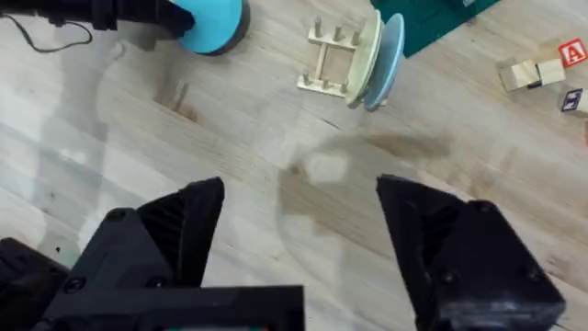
1. Does the gap between the lens and point (x=256, y=149) exceed 0.24 metres? (yes/no)
yes
2. please estimate depth for point (x=356, y=218)
0.480 metres
3. How far is point (x=151, y=142) from point (x=261, y=192)?
0.181 metres
